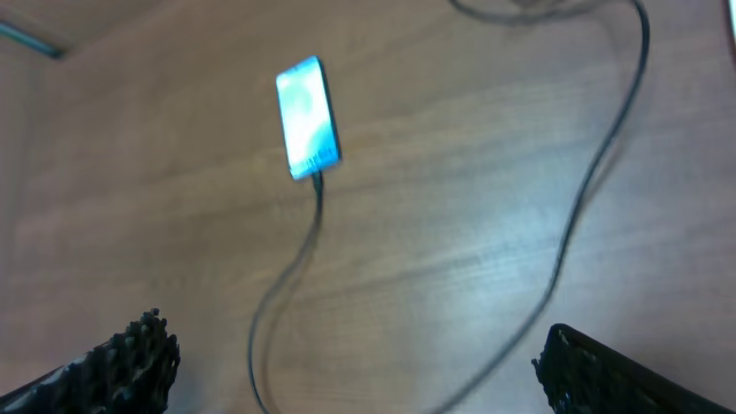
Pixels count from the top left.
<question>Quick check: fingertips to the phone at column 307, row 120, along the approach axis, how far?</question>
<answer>The fingertips would draw level with the phone at column 307, row 120 after a forward move of 41.8 centimetres.</answer>
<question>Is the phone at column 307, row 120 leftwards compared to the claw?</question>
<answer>Yes</answer>
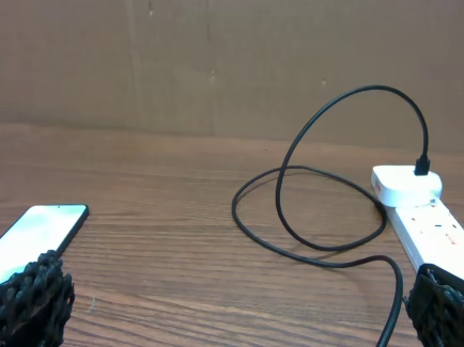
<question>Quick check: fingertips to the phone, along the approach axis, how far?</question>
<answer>The fingertips would draw level with the phone after a forward move of 24.1 centimetres.</answer>
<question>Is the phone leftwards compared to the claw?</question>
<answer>Yes</answer>
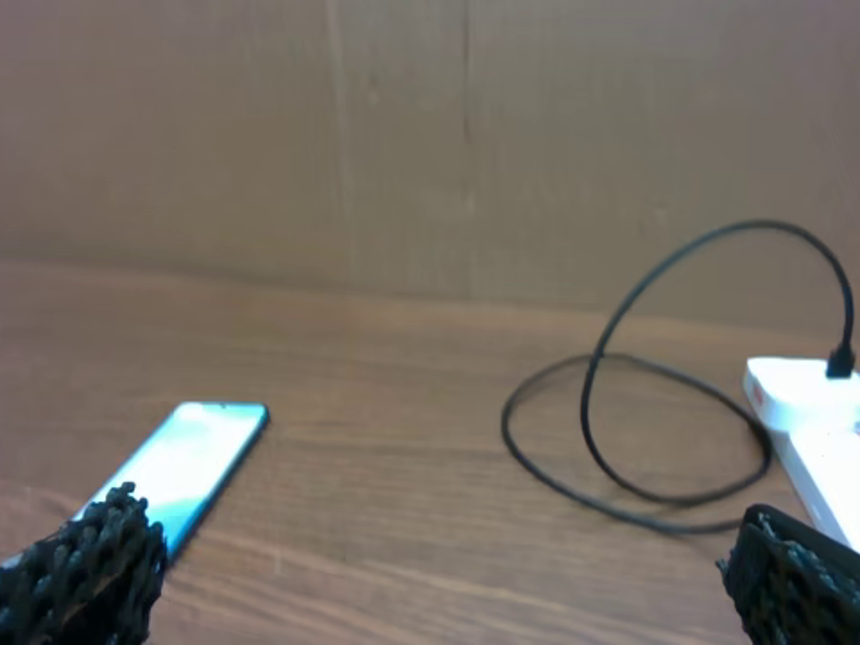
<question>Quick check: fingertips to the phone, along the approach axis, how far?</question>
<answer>The fingertips would draw level with the phone after a forward move of 24.2 centimetres.</answer>
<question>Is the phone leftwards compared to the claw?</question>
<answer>Yes</answer>
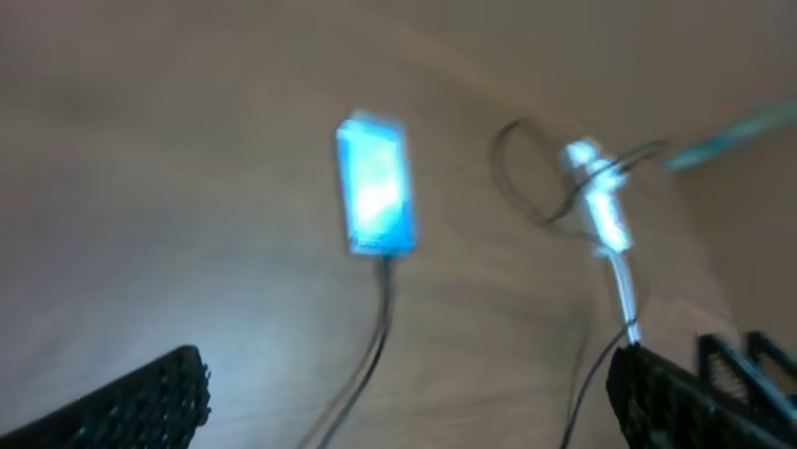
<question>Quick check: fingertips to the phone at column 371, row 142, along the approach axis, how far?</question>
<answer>The fingertips would draw level with the phone at column 371, row 142 after a forward move of 39.0 centimetres.</answer>
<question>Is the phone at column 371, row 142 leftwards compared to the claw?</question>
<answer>Yes</answer>
